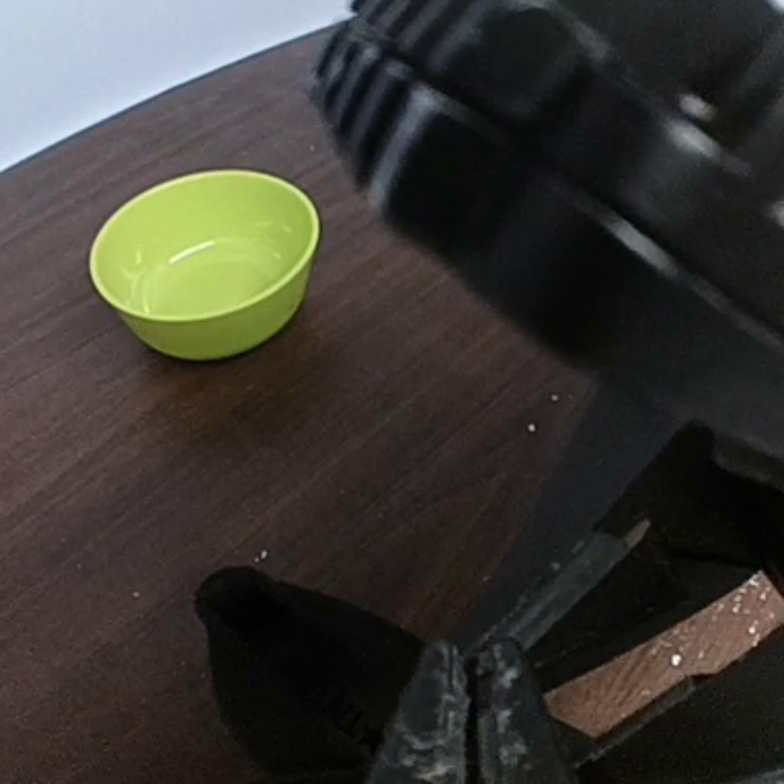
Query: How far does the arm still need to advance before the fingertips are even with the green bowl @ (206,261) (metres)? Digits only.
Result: 0.269
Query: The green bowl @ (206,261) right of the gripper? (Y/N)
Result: N
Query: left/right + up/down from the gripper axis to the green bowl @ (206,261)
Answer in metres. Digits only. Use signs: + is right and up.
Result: (-0.143, -0.034)
